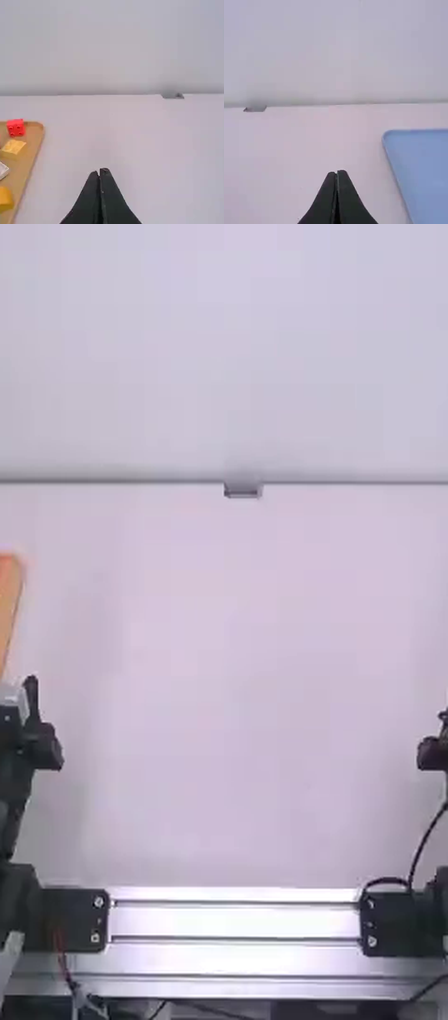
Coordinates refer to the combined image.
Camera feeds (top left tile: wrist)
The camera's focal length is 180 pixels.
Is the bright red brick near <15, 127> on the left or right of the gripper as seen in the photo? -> left
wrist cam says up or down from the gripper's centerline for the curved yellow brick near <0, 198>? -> down
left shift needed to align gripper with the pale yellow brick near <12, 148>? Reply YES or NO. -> YES
